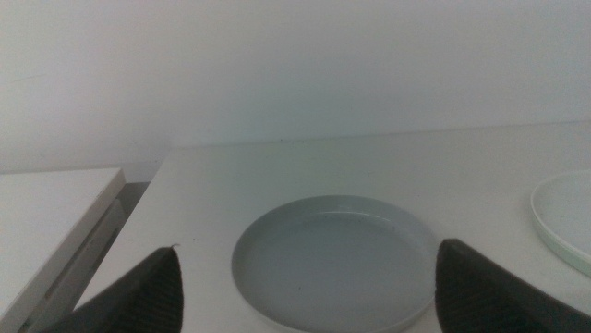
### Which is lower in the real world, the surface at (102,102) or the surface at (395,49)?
Of the surface at (102,102) and the surface at (395,49), the surface at (102,102) is lower.

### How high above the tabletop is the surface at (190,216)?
Measured up from the tabletop, the surface at (190,216) is at 0.0 in.

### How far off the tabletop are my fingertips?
To bring its tips level with the tabletop, the hand must descend 6.7 in.

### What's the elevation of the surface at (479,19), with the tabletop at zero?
Measured up from the tabletop, the surface at (479,19) is at 6.1 in.

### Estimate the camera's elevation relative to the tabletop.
The lens's height over the tabletop is 9.9 in.

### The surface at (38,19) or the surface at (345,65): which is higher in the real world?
Of the surface at (38,19) and the surface at (345,65), the surface at (38,19) is higher.

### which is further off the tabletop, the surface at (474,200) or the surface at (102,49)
Of the surface at (474,200) and the surface at (102,49), the surface at (102,49) is higher.

